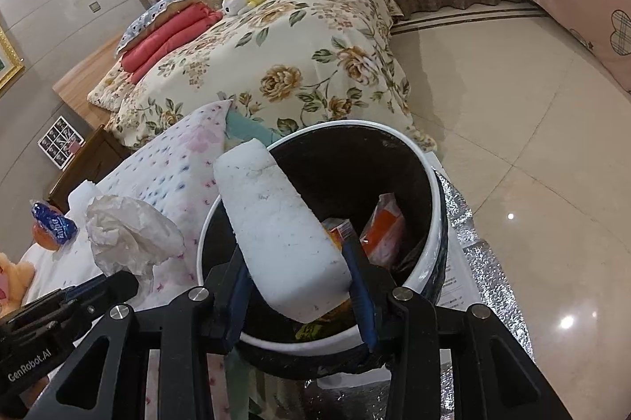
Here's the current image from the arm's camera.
Query: Jaw opening for the white foam block?
Result: 2.8 centimeters
Query: The orange packet and the white foam block: which of them is farther from the lens?
Result: The orange packet
